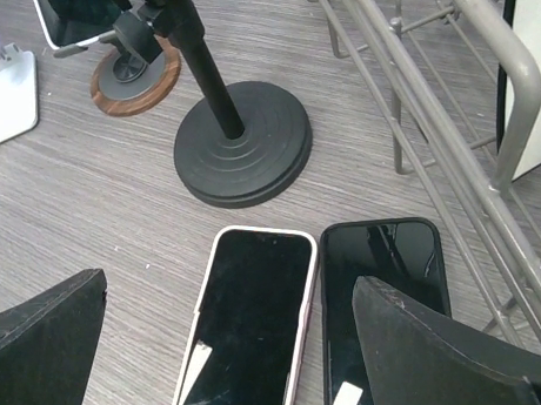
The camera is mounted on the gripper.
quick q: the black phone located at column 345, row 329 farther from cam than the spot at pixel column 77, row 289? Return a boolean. true
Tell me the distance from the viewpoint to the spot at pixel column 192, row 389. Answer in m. 0.285
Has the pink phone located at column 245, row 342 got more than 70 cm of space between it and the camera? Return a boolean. false
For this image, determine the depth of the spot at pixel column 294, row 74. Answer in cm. 39.6
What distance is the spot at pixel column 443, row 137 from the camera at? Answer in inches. 6.5
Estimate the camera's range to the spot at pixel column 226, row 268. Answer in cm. 31.7
